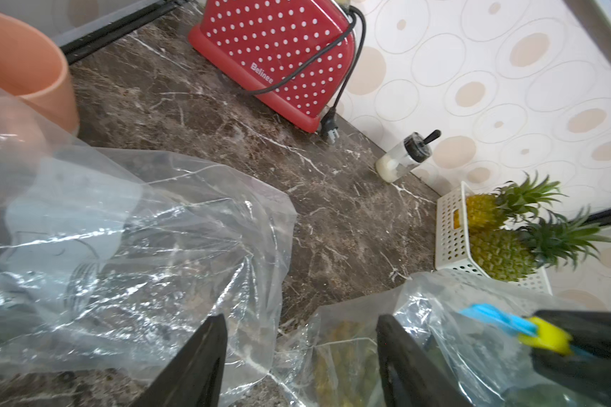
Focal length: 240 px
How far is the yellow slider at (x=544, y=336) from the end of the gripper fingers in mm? About 90 millimetres.
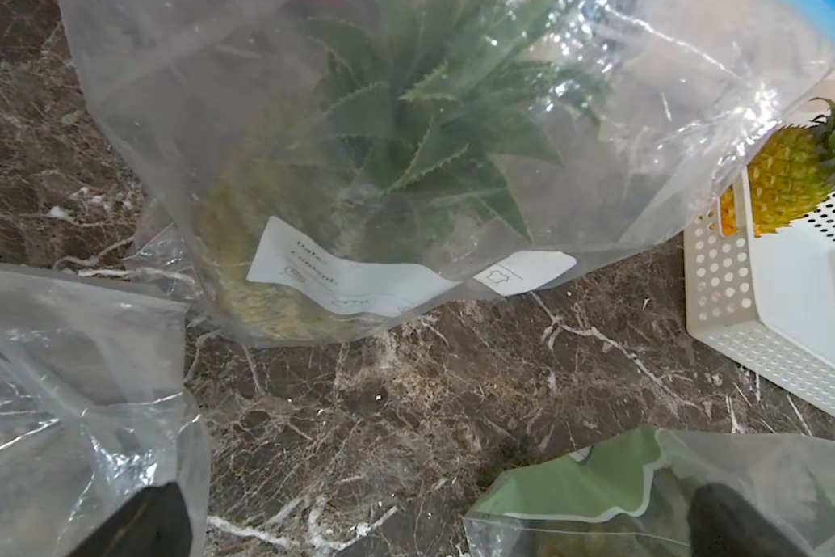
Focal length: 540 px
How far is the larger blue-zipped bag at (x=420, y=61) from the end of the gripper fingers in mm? About 90 millimetres.
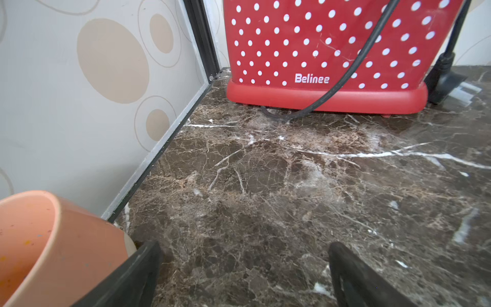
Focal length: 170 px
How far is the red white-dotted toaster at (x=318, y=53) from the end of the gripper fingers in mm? About 218 millimetres.
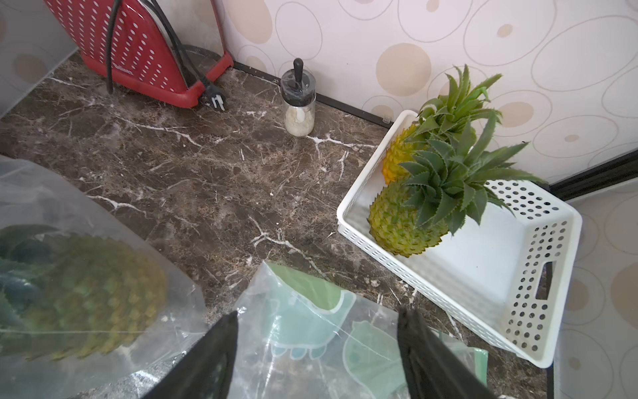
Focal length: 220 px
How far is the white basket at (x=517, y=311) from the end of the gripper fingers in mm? About 442 millimetres.
